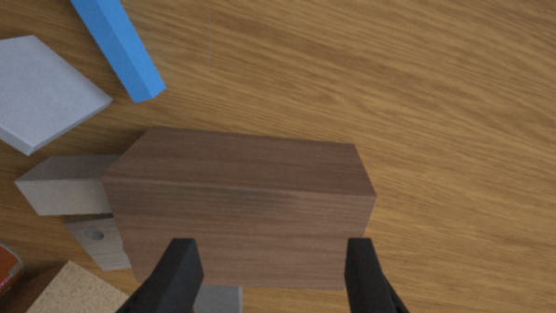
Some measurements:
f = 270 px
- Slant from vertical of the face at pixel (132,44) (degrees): 0
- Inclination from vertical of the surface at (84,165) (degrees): 0
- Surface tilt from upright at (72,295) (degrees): 0
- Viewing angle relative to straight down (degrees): 31
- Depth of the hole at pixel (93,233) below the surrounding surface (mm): 5
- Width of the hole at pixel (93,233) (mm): 14
